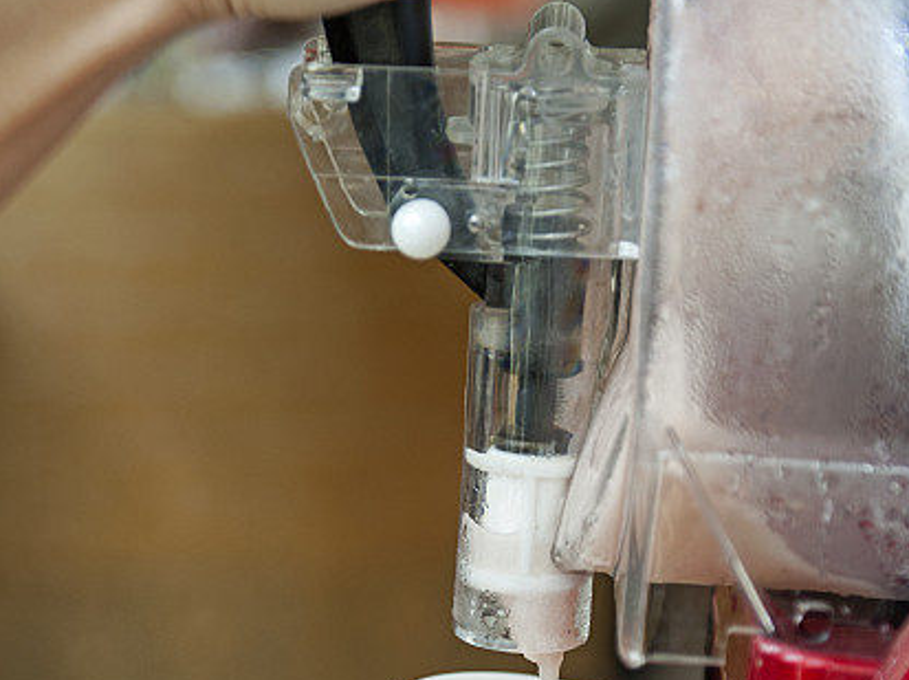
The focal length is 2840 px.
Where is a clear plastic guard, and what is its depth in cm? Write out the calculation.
Location: (491, 144)
Edge pixels: (298, 135), (641, 157)
Span in the image = √((641 - 298)² + (157 - 135)²) = 344 px
True span ≈ 9.6 cm
Distance from the camera = focal length · true span / span in the image = 2840 · 9.6 / 344 = 79.3 cm
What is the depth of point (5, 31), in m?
0.90
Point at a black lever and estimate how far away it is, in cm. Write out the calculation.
Location: (410, 122)
Edge pixels: (370, 7), (474, 293)
Span in the image = √((474 - 370)² + (293 - 7)²) = 304 px
True span ≈ 8.5 cm
Distance from the camera = focal length · true span / span in the image = 2840 · 8.5 / 304 = 79.4 cm
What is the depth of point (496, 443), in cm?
81.4
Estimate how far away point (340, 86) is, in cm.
79.2
